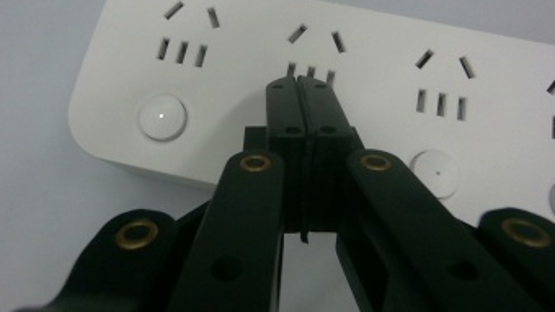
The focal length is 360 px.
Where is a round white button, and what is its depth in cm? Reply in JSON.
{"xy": [162, 113], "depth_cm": 11.0}
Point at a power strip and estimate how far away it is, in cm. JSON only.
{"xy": [485, 105], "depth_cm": 11.1}
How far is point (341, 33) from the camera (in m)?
0.117
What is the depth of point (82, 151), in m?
0.138
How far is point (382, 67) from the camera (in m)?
0.114
